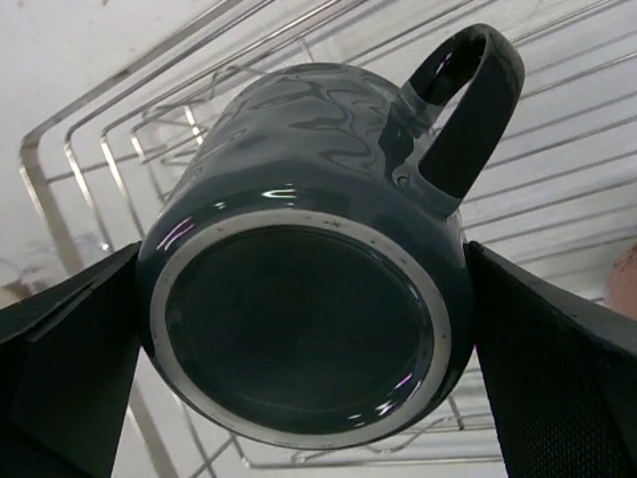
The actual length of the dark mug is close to 11 cm.
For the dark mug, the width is 6 cm.
